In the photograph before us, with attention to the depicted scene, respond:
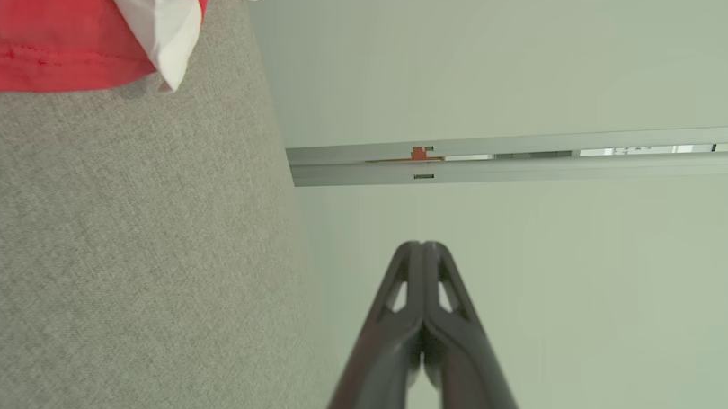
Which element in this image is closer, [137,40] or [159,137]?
[137,40]

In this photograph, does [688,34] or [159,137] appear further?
[688,34]

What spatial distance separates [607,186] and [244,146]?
63.2 cm

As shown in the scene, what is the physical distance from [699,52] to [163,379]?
2.500 feet

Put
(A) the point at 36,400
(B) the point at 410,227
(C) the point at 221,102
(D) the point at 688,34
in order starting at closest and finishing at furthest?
(A) the point at 36,400 < (C) the point at 221,102 < (D) the point at 688,34 < (B) the point at 410,227

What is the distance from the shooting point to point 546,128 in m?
0.688

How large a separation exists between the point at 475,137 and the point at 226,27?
484 millimetres

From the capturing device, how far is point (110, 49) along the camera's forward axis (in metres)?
0.187

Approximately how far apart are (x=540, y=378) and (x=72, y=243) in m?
1.010

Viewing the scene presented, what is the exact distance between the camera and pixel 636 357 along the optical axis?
876 mm

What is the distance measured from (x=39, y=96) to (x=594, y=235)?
2.641 ft

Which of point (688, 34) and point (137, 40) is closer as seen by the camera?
point (137, 40)

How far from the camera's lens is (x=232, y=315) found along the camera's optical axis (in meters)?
0.295

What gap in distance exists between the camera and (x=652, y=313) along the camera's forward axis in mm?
815

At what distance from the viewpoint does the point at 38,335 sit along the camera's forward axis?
0.545 ft

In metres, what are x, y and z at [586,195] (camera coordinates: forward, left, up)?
(0.729, -0.388, 0.017)

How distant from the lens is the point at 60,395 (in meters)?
0.172

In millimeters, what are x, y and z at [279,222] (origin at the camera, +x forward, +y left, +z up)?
(384, 72, -16)

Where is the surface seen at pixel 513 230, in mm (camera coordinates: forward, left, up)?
(784, -277, -47)

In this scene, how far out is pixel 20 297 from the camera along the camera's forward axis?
161 millimetres

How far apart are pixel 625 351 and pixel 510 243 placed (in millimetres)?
384

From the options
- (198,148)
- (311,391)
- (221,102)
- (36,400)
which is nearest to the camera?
(36,400)

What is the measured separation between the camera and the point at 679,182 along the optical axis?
2.249ft
